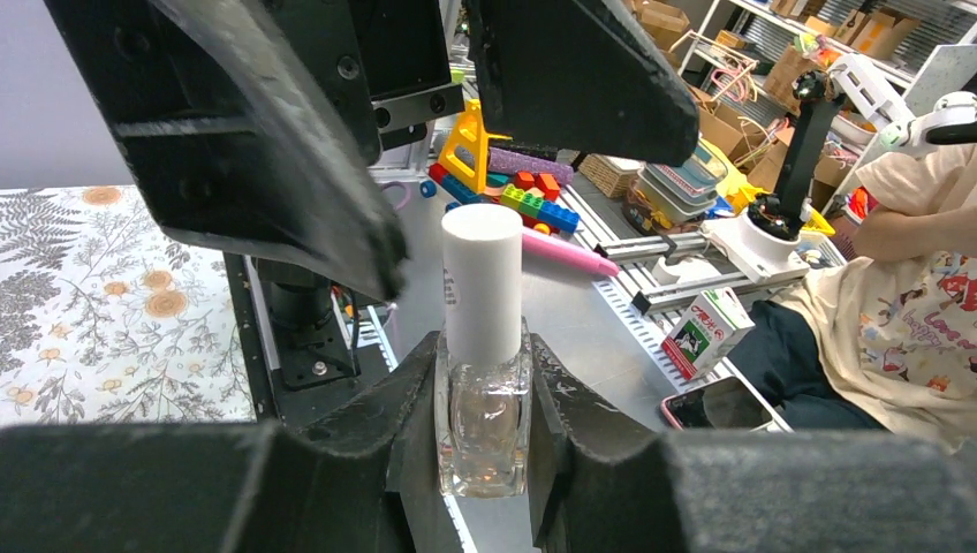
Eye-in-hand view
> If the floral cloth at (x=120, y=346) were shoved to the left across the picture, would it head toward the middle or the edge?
the edge
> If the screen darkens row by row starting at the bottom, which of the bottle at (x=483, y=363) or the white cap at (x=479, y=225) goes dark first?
the bottle
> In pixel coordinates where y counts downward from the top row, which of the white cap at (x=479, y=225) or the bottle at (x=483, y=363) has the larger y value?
the bottle
